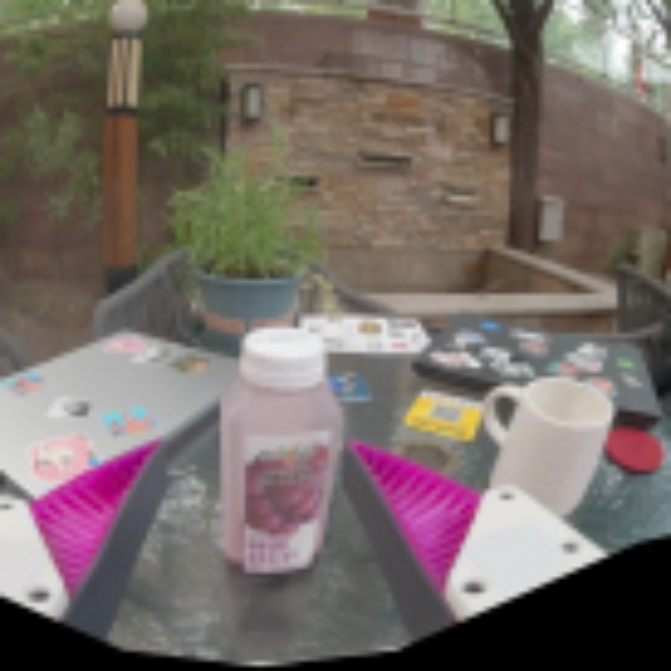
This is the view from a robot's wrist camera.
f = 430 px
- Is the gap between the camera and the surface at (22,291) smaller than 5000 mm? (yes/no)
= Yes
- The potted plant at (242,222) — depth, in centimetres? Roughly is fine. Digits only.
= 52
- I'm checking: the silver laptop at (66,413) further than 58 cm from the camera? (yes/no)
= No
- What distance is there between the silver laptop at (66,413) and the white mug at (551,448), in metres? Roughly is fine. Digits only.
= 0.42
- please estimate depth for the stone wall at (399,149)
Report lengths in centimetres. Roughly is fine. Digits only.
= 314
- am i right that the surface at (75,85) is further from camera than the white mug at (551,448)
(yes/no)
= Yes
